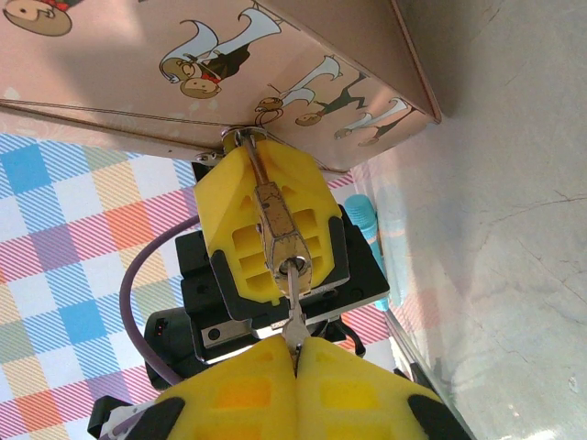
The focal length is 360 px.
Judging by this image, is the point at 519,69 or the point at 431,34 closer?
the point at 519,69

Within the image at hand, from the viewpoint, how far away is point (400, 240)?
0.426 m

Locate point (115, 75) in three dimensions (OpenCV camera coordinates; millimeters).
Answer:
(-50, -42, 102)

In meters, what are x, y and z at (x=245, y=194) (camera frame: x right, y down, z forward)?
(-0.015, -0.009, 0.125)

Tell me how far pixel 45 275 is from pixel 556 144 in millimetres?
921

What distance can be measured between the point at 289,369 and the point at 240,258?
6.8cm

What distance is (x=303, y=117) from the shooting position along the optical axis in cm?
15.6

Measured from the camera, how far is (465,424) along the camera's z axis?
1.204 ft

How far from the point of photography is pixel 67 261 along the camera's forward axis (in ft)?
2.552

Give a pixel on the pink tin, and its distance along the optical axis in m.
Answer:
[101, 82], 0.104 m

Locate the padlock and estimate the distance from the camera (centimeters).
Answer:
[278,225], 10.9 centimeters

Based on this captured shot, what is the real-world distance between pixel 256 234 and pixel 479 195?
139mm

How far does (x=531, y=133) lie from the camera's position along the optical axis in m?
0.145

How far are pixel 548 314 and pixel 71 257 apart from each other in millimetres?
852

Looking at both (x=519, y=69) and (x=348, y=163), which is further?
(x=348, y=163)

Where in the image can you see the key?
(293, 312)

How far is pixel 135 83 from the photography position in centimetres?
10.8

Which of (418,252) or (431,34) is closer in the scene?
(431,34)

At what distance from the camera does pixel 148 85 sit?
11.0 centimetres

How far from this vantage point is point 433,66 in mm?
214
